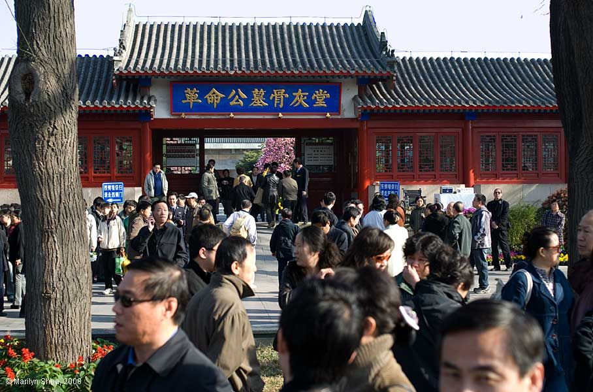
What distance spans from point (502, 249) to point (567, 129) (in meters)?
8.29

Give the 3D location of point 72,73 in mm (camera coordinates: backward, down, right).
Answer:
(-6121, -1051, -1920)

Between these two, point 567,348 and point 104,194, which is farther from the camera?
point 104,194

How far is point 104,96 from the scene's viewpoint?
19.1 metres

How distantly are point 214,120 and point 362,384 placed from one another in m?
17.6

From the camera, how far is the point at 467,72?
21.8 metres

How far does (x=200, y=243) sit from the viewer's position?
4918 mm

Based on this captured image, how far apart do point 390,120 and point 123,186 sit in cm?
758

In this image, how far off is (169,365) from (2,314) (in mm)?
8322

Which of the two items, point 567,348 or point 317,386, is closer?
point 317,386

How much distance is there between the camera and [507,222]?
1527cm

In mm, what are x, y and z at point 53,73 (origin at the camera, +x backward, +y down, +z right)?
(-5965, -1024, -2030)

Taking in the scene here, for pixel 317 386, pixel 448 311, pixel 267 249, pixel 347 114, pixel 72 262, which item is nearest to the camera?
pixel 317 386

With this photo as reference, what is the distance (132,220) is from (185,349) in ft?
28.7

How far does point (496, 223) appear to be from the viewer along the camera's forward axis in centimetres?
1491

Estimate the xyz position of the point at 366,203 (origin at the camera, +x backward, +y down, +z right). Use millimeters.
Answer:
(-19969, 210, 1966)

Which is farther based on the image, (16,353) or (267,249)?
(267,249)

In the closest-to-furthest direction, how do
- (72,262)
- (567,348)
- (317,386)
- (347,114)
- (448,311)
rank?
(317,386) → (448,311) → (567,348) → (72,262) → (347,114)

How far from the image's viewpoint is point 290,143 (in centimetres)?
4675

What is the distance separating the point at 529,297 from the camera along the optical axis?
4516mm

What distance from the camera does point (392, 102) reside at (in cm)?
1944

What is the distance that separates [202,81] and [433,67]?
24.0 feet

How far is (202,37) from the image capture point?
21.7 m
